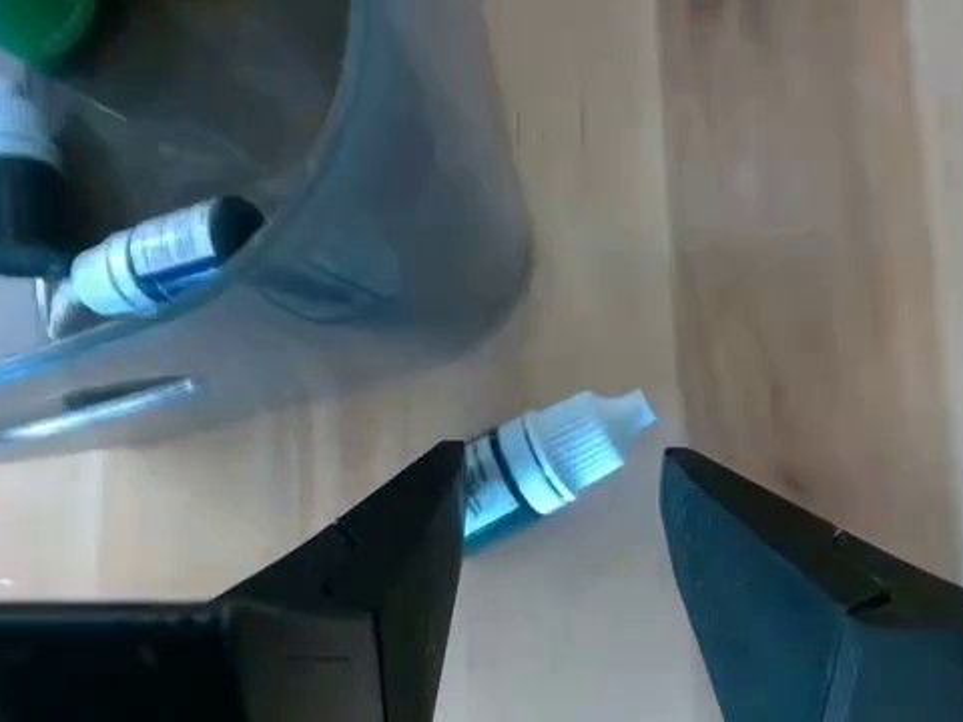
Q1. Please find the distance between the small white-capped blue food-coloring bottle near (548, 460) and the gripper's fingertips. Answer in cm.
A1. 0.9 centimetres.

